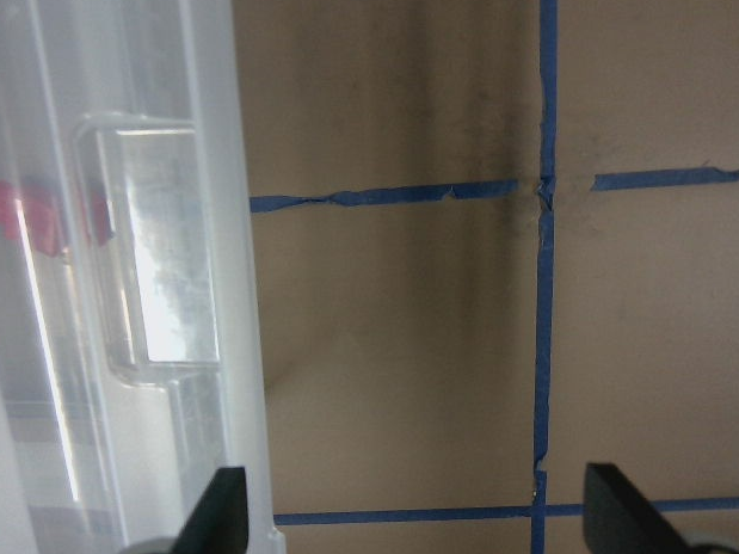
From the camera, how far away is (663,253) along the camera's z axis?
0.350m

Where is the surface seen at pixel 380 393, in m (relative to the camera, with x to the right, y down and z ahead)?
(0.008, 0.081, 0.386)

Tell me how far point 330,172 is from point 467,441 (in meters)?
0.212

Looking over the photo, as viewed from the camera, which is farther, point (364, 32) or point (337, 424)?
point (337, 424)

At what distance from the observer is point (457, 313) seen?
0.367 metres

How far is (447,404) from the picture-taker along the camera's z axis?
386mm

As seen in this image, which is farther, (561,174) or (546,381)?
(546,381)

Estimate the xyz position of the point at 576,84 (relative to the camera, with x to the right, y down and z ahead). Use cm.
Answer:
(12.2, -11.4, 32.4)

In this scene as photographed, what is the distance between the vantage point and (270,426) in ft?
1.302

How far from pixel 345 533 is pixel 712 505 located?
10.71 inches

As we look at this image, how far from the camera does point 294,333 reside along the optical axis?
37.6 centimetres

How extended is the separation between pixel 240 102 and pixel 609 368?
29.7cm

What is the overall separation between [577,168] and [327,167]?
15.4 centimetres

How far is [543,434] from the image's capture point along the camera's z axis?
0.390m

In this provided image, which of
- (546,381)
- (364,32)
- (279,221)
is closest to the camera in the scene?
(364,32)

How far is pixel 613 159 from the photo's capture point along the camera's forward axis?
335mm

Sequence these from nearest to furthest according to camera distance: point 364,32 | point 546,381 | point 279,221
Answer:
point 364,32, point 279,221, point 546,381

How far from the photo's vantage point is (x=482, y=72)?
0.325m

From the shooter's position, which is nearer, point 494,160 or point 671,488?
point 494,160

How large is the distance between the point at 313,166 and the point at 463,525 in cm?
28.6

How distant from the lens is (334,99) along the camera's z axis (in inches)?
13.08

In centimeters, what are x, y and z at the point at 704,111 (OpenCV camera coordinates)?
(20.0, -9.9, 32.5)

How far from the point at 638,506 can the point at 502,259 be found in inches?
9.67
